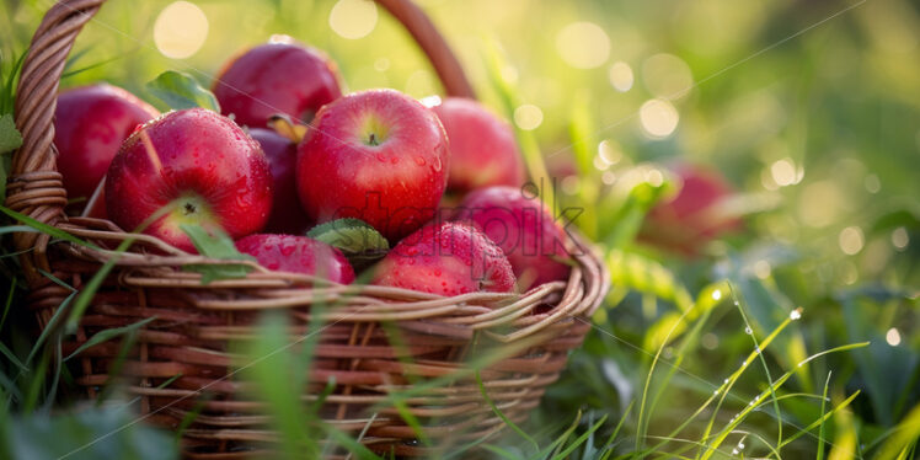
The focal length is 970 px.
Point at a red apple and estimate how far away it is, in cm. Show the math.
Location: (190, 177)
Endpoints: (106, 178), (271, 177)
Apparent size = sqrt((271 - 106)^2 + (178 - 177)^2) = 165 px
Real size ≈ 6.6 cm
Depth = focal length * real size / apparent size = 970 * 6.6 / 165 = 38.8 cm
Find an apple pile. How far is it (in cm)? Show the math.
Location: (316, 177)
Endpoints: (58, 129), (560, 225)
Apparent size = sqrt((560 - 58)^2 + (225 - 129)^2) = 511 px
Real size ≈ 22.0 cm
Depth = focal length * real size / apparent size = 970 * 22.0 / 511 = 41.8 cm
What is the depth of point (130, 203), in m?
0.39
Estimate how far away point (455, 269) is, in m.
0.39
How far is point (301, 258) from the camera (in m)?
0.38
